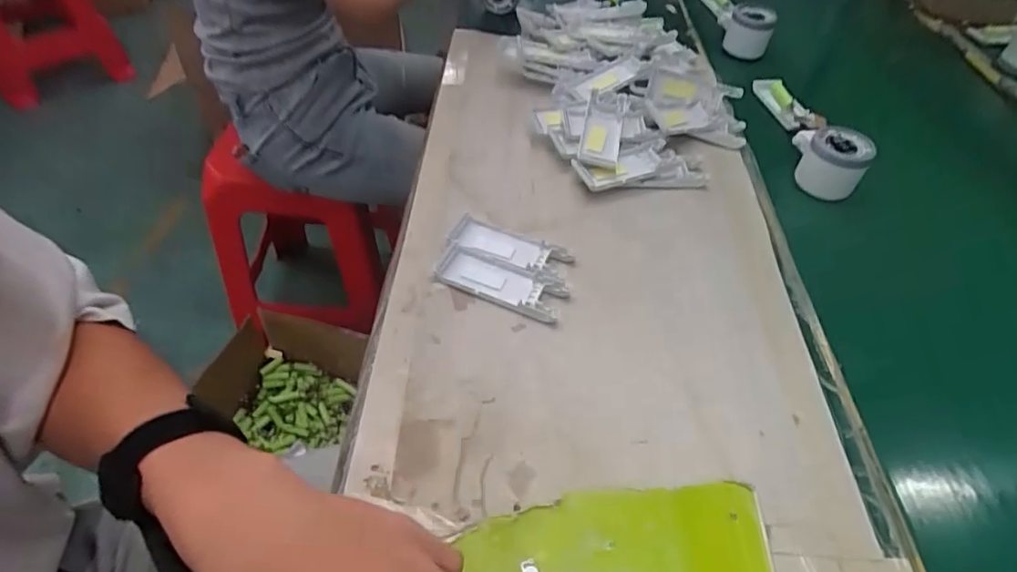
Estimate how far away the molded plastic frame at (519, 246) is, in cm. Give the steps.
Endpoints: (457, 223), (574, 263)
Actual span ≈ 10.4 cm
Span in pixels = sqrt((574 - 457)^2 + (263 - 223)^2) = 124 px
Focal length ≈ 550 px
Distance from the camera = focal length * actual span / span in pixels = 550 * 10.4 / 124 = 46.1 cm
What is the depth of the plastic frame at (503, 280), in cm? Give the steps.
Endpoints: (434, 270), (557, 318)
Actual span ≈ 10.6 cm
Span in pixels = sqrt((557 - 434)^2 + (318 - 270)^2) = 132 px
Distance from the camera = focal length * actual span / span in pixels = 550 * 10.6 / 132 = 44.2 cm
